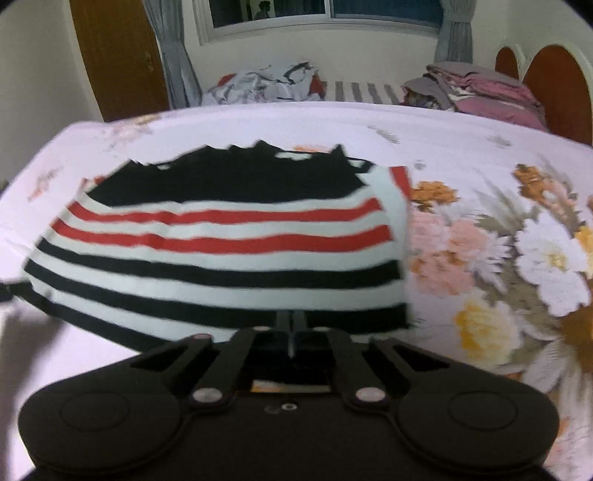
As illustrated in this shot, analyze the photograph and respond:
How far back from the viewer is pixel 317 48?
1.382m

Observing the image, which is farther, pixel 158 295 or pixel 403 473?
pixel 158 295

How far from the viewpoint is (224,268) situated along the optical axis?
0.712ft

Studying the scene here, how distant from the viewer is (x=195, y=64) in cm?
153.3

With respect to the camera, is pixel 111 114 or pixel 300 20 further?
pixel 111 114

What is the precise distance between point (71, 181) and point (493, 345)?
672mm

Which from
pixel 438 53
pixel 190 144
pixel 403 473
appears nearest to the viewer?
pixel 403 473

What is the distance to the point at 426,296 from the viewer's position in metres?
0.196

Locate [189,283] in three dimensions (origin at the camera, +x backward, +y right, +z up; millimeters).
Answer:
(-212, -82, -25)

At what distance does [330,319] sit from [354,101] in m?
1.359

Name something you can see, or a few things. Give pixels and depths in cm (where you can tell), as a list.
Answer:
- brown headboard [556, 89]
- pink floral bedsheet [482, 148]: 33.4 cm
- wooden door [115, 56]: 142.6 cm

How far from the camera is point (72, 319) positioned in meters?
0.201

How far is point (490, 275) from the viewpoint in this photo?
200mm

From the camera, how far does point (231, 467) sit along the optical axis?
1.42 inches

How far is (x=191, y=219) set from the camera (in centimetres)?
25.7

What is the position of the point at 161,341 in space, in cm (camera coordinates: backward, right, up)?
(-18.6, -9.8, -6.8)

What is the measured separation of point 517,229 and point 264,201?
0.920 feet

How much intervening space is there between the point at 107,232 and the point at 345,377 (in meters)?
0.307
